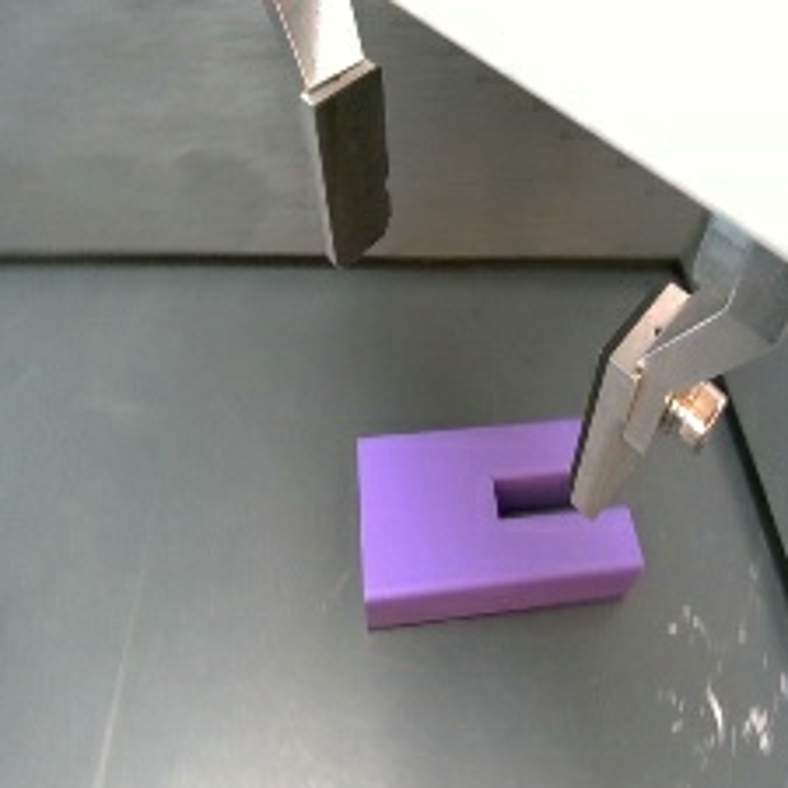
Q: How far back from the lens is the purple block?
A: About 7.8 inches.
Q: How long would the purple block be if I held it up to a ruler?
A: About 3.8 inches.
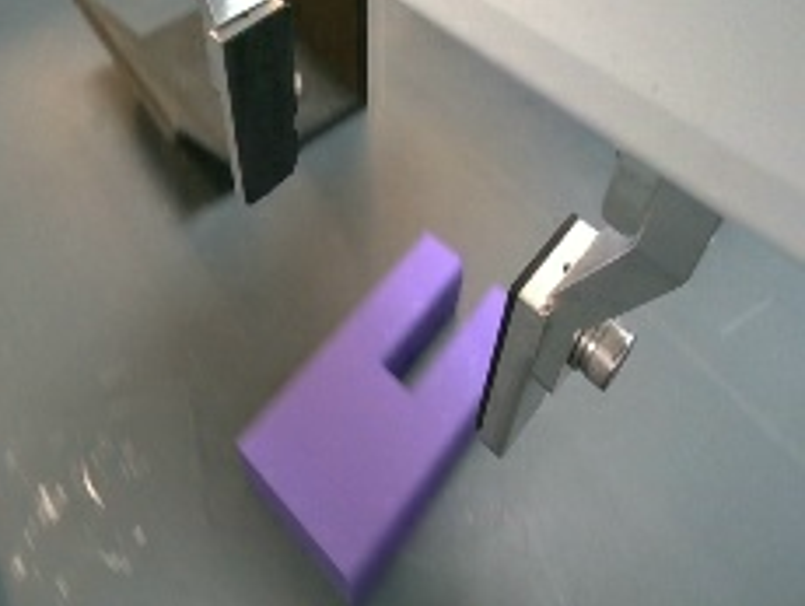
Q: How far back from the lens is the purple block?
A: About 6.9 inches.
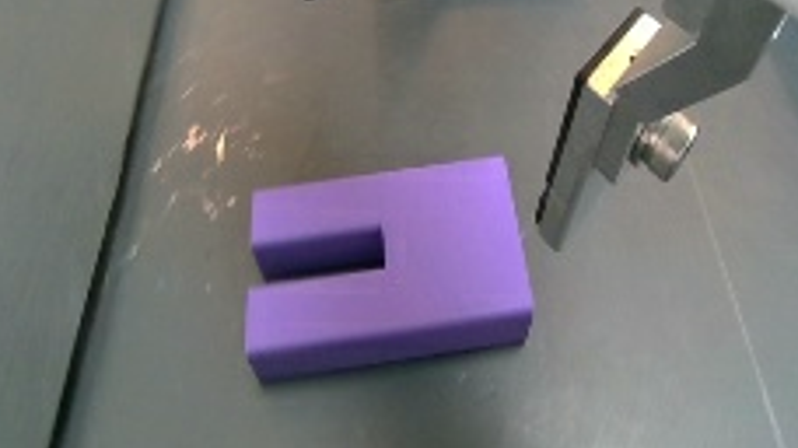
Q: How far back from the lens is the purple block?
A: About 7.9 inches.
